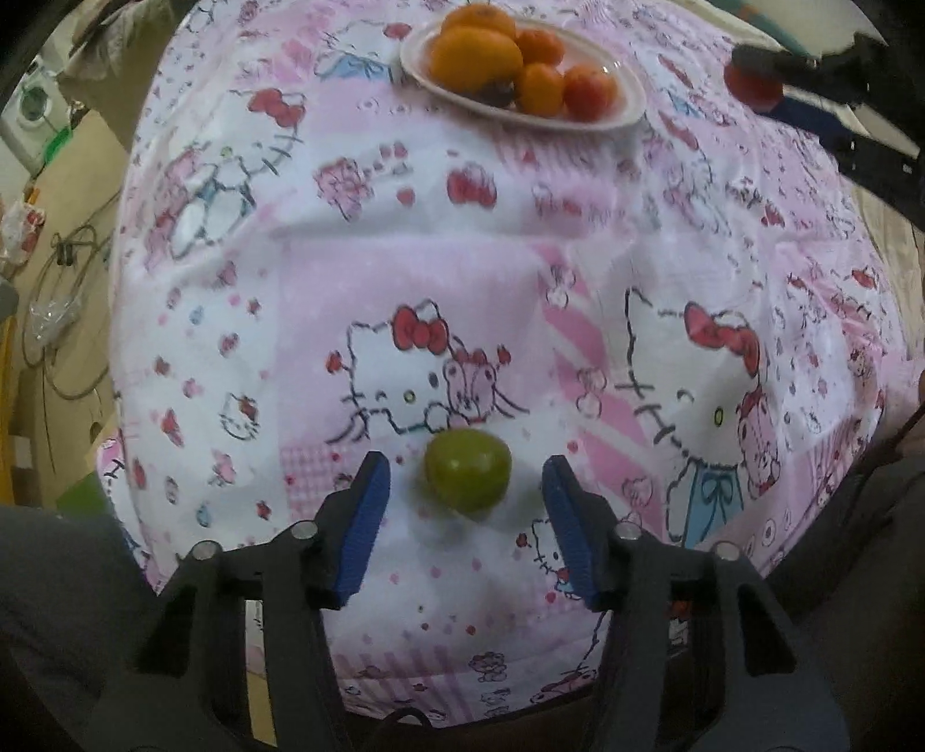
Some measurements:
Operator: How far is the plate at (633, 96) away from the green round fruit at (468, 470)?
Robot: The distance is about 0.303 m.
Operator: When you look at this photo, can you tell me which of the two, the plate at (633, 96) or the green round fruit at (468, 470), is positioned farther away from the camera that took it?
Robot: The plate is farther.
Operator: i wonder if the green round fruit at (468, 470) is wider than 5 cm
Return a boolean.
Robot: false
